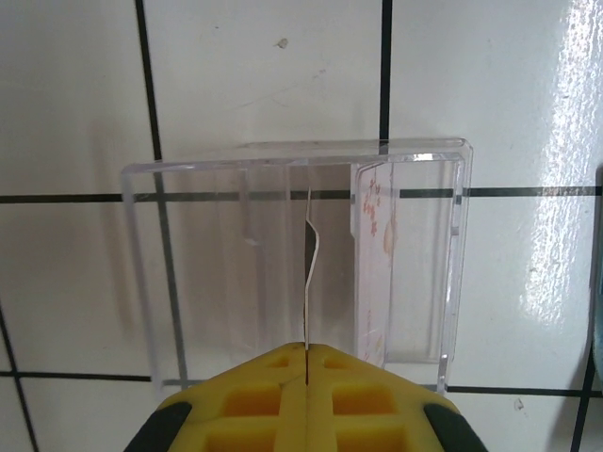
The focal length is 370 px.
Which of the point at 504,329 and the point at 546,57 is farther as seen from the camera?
the point at 504,329

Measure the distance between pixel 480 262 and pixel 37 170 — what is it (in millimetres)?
210

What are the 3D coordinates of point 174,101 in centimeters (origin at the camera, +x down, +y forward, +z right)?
(-5.5, 16.0, -5.4)

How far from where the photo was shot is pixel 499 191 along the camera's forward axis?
0.16 meters

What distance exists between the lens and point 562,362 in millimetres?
176

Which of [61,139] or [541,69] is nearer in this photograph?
[541,69]

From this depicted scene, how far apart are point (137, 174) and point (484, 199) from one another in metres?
0.15

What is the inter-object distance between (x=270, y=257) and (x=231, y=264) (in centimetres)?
2.0

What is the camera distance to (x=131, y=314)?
19.0cm

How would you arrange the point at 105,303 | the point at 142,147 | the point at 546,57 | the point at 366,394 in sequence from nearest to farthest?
the point at 366,394
the point at 546,57
the point at 142,147
the point at 105,303

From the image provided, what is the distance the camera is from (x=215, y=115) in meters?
0.16

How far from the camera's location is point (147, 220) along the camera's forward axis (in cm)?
17.6

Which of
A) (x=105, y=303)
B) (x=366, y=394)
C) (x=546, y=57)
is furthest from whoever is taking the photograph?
(x=105, y=303)

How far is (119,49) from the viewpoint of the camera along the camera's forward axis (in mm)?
156

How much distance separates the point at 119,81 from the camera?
6.30 inches

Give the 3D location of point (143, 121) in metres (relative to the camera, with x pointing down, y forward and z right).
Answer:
(-0.047, 0.164, -0.069)

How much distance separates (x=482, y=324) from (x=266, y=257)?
107mm

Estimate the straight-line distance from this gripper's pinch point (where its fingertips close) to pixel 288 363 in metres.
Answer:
0.01

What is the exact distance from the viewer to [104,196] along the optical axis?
0.17 meters

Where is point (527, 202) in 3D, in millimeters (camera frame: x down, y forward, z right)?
(-11, 158, 97)

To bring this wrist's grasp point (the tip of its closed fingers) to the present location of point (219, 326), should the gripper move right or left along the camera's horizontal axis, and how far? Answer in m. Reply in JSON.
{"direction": "left", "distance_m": 0.042}

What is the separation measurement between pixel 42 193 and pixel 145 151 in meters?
0.06

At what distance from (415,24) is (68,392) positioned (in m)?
0.25

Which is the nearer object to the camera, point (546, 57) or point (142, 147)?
point (546, 57)

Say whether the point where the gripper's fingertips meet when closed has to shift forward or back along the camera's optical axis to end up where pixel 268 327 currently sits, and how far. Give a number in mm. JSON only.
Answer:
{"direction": "forward", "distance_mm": 90}

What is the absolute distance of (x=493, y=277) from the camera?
0.17 m

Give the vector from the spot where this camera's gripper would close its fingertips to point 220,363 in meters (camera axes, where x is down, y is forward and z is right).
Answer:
(0.036, 0.099, -0.042)
